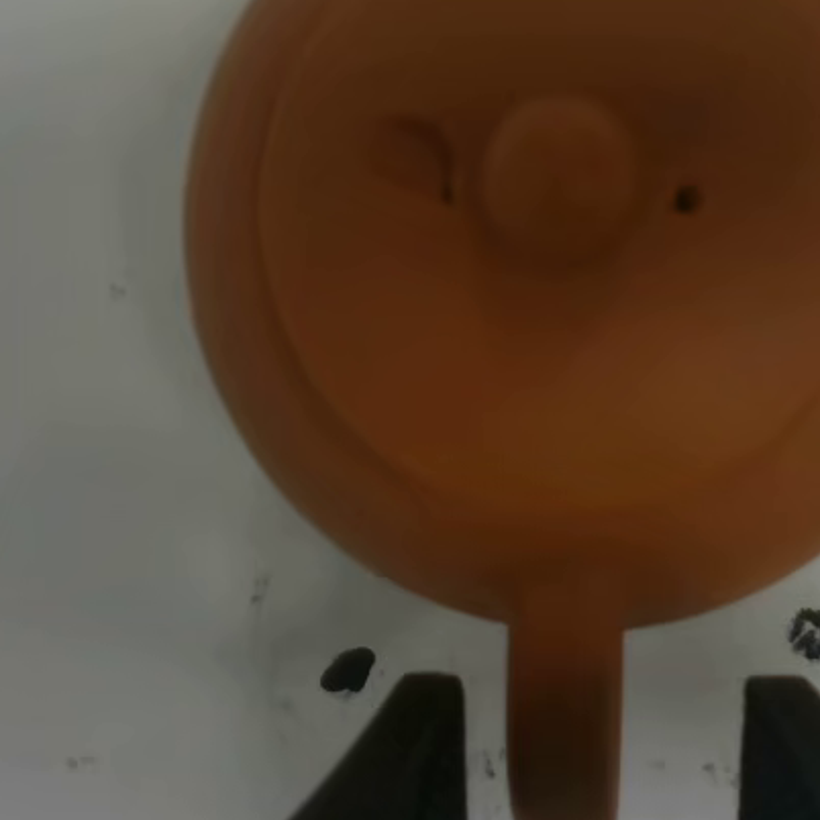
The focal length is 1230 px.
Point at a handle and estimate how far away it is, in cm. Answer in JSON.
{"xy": [564, 639], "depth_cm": 12.4}
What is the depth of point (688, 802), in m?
0.19
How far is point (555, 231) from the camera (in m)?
0.11
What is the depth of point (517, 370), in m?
0.12
